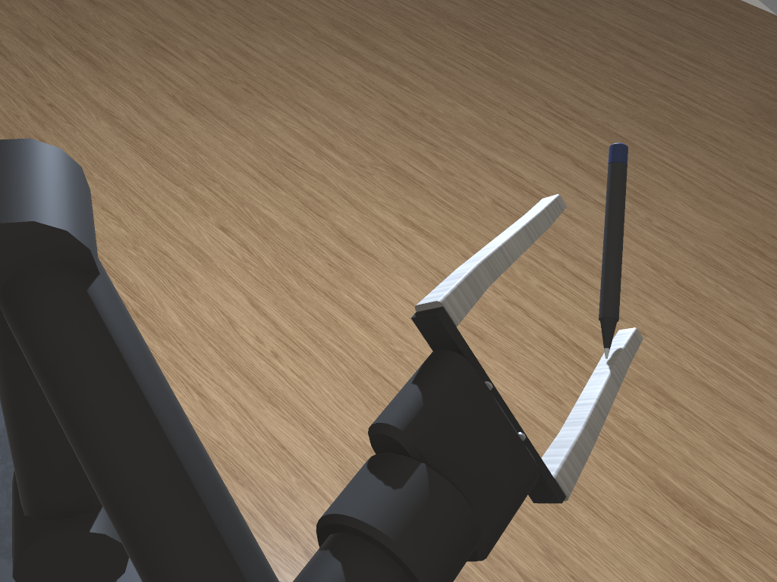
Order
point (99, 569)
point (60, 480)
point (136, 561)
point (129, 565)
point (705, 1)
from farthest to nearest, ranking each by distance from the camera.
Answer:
point (705, 1)
point (129, 565)
point (99, 569)
point (60, 480)
point (136, 561)

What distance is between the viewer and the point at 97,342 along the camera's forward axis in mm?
421

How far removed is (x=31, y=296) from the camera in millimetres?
425

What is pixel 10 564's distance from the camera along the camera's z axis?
73.7cm

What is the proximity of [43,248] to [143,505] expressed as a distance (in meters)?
0.12

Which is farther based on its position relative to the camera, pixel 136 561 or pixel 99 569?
pixel 99 569

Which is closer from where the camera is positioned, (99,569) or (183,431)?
(183,431)

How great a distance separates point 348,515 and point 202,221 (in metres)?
2.29

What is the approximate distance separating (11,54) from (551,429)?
7.284ft

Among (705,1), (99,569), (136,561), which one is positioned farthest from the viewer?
(705,1)

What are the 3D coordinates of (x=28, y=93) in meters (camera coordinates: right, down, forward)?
(-1.126, -0.618, 3.073)

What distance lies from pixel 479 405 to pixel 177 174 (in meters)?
2.45

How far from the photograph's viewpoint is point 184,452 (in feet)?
1.36

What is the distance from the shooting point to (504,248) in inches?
20.59

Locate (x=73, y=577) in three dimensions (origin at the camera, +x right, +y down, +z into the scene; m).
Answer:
(-0.183, 0.166, 0.570)

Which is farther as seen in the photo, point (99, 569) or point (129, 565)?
point (129, 565)

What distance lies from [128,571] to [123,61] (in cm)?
284.7

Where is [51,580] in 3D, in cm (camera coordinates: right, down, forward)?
(-19.4, 16.8, 56.7)

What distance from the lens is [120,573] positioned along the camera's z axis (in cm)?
58.0

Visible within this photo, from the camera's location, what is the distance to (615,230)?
23.52 inches

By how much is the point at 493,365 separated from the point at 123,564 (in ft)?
5.93

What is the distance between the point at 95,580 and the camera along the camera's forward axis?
22.76 inches

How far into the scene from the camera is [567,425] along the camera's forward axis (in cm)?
55.3
